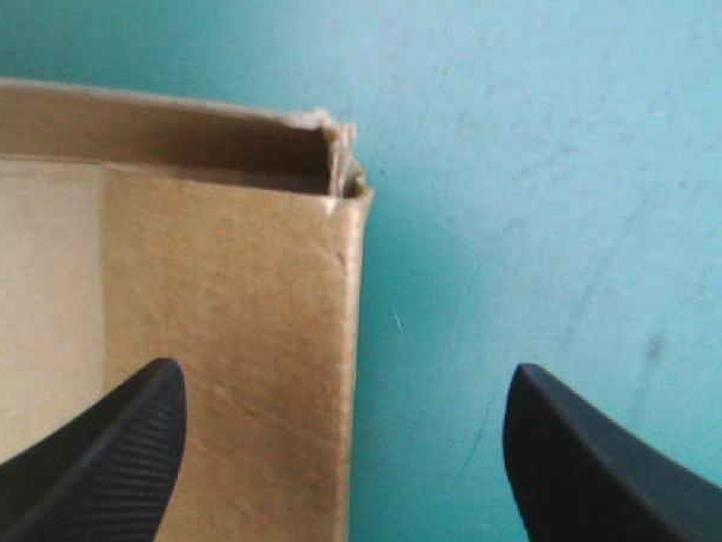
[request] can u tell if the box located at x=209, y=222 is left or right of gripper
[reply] left
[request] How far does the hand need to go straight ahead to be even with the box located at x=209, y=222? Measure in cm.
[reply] about 3.0 cm
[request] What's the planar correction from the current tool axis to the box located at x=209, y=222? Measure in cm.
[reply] 3.2 cm to the left, 2.9 cm up
